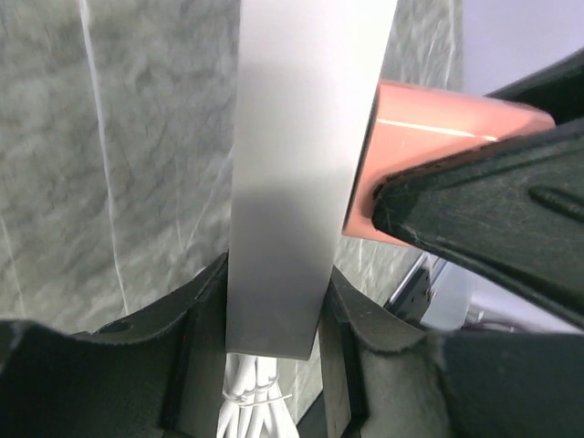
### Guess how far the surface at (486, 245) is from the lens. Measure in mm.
Its depth is about 85mm.

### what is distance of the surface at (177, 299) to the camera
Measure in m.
Maybe 0.095m.

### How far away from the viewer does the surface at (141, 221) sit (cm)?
It's roughly 17.6cm from the lens.

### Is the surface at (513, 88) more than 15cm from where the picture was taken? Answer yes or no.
No.

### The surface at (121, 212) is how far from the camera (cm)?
16.8cm or so.

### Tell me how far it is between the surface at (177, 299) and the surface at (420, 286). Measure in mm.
I'd say 411mm.

